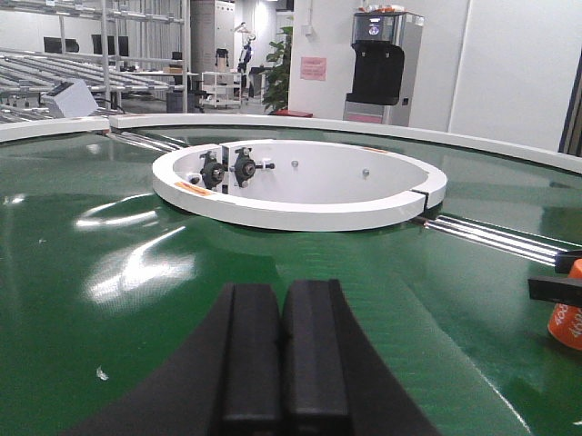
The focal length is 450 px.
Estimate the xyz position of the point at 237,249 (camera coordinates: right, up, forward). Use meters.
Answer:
(-0.059, -0.069, 0.596)

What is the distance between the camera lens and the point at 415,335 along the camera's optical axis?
0.43m

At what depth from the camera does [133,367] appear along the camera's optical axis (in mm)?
362

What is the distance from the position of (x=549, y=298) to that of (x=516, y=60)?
3262 millimetres

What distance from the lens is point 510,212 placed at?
0.84 meters

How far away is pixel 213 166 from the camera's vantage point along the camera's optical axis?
1034 millimetres

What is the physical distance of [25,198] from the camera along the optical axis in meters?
0.74

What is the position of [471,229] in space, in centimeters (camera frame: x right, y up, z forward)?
(31.1, -5.2, 73.7)

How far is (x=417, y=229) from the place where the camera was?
713 mm

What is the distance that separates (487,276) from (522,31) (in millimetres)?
3155

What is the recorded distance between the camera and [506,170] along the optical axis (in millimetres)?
1188

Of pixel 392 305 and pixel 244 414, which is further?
pixel 392 305

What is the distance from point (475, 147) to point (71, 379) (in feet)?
4.56

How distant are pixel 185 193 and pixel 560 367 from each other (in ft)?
1.73

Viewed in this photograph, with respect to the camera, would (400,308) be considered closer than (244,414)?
No

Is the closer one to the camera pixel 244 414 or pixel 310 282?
pixel 244 414

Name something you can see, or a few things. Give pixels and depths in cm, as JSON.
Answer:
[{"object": "capacitor", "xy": [569, 322], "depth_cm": 42.5}, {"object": "belt", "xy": [137, 272], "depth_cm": 51.7}]

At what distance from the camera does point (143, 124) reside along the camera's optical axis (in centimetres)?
146.3
